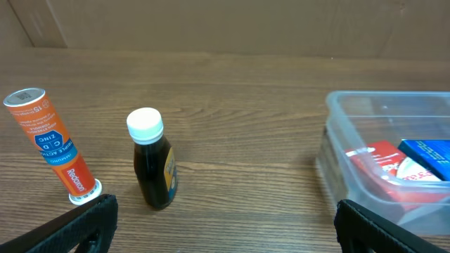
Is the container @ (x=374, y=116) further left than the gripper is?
no
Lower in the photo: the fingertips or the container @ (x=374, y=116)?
the fingertips
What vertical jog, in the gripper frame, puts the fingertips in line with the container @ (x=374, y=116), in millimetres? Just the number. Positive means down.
40
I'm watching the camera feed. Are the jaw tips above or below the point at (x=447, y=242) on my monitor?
above
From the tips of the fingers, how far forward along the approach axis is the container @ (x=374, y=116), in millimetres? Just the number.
190
